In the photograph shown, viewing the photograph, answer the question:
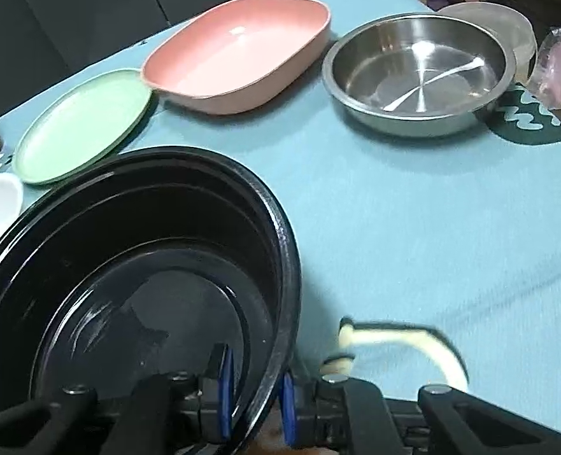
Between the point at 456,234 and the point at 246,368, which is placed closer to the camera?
the point at 246,368

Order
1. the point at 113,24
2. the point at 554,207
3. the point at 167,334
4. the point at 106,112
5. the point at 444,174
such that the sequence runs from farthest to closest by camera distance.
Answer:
the point at 113,24 > the point at 106,112 > the point at 444,174 > the point at 554,207 > the point at 167,334

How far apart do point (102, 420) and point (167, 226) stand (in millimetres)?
125

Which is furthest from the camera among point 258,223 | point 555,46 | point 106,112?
point 555,46

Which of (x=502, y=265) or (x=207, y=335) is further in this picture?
(x=502, y=265)

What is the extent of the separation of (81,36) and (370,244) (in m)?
1.508

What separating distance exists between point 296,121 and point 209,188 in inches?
5.55

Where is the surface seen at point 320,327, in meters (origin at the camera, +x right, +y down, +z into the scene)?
(0.018, 0.044, 0.208)

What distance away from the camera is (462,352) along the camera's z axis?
182mm

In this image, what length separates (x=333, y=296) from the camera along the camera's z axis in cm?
21.7

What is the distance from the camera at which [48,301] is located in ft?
0.637

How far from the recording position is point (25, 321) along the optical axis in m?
0.185

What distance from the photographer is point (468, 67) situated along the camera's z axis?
0.932 ft

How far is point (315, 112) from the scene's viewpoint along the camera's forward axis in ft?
0.999

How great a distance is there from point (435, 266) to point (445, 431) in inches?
5.71

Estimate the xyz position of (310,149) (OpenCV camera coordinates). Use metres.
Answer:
(0.018, -0.047, 0.283)

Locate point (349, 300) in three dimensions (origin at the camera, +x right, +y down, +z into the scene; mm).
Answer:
(32, 33, 213)

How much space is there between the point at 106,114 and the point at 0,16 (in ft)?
3.502

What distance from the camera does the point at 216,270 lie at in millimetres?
192

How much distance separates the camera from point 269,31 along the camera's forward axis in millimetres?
380

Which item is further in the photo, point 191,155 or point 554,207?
point 554,207

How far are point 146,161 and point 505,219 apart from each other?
0.169m

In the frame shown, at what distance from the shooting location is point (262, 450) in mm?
174
